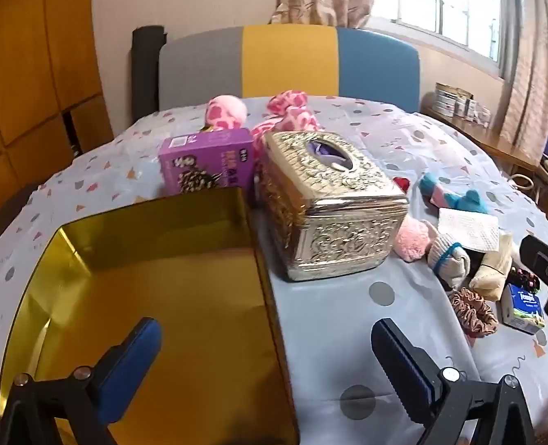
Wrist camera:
[request] Tell me which of the spot at (253, 76) and the spot at (84, 165) is more distant from the lens.
[reply] the spot at (253, 76)
[request] am i right that the spot at (133, 300) is further from camera than the spot at (438, 348)
[reply] yes
[request] Give me the depth of the spot at (111, 363). (Unit: centimeters) Roughly is fine. Write numbers in words.
[reply] six centimetres
